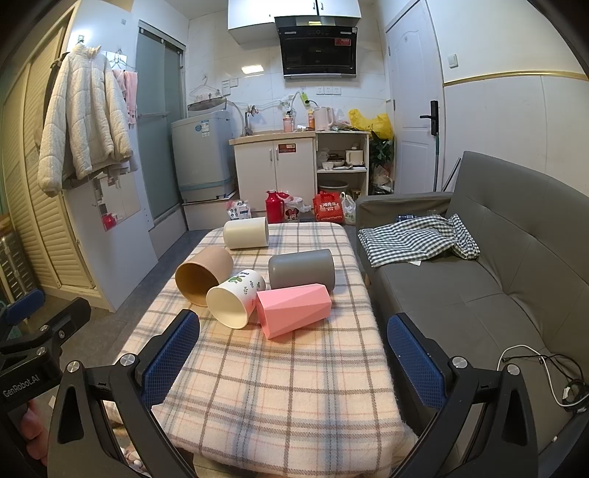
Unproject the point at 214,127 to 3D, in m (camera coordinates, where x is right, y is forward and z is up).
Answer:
(-0.674, 1.626, 1.002)

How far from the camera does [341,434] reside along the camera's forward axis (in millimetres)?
169

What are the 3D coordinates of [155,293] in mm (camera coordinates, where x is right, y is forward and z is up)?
(-860, 1194, -290)

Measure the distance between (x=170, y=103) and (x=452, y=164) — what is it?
238.5cm

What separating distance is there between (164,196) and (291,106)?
1.499 metres

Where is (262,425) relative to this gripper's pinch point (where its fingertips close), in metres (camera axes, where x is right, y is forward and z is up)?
(-0.035, 0.055, -0.154)

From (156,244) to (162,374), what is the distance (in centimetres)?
183.2

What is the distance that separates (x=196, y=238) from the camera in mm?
1901

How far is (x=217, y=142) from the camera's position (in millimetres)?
1703

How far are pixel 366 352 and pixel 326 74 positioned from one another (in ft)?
7.772

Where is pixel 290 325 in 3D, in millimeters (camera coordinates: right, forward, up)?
(-6, 284, -103)

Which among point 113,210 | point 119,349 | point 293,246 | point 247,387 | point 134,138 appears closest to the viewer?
point 247,387

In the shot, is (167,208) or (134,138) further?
(167,208)

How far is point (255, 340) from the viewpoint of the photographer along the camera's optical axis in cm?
29.7

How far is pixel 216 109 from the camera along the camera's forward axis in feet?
6.174

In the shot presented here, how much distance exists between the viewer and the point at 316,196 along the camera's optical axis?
190.9 centimetres

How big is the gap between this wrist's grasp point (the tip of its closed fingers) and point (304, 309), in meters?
0.170

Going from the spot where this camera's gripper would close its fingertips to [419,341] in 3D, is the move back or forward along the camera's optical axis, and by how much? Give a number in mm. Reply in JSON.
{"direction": "back", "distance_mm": 51}

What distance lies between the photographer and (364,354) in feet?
0.861

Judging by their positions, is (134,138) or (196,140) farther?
(196,140)

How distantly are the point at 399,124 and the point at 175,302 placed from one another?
7.226 ft

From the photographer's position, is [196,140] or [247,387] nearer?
[247,387]

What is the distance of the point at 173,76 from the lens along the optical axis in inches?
61.25

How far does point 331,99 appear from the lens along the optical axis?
1.924 m

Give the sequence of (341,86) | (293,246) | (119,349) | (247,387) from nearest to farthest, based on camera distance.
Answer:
(247,387)
(293,246)
(119,349)
(341,86)

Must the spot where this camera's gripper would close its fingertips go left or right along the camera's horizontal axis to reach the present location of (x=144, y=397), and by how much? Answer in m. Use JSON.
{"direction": "left", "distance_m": 0.053}

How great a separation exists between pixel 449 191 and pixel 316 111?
1364 mm
